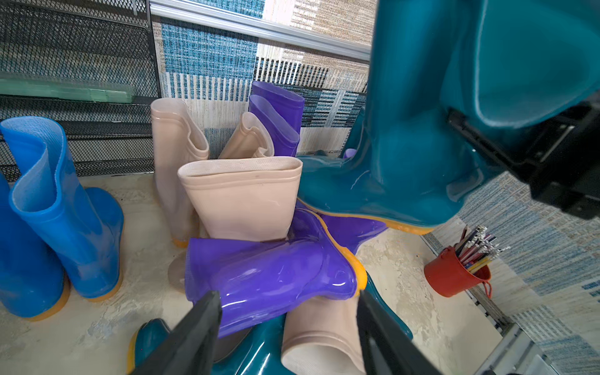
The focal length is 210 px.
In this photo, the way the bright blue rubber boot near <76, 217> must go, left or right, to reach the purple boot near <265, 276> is right.
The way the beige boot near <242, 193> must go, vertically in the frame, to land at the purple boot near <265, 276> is down.
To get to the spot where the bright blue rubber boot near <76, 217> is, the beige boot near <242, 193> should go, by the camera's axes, 0.181 m to the left, 0.024 m down and 0.061 m back.
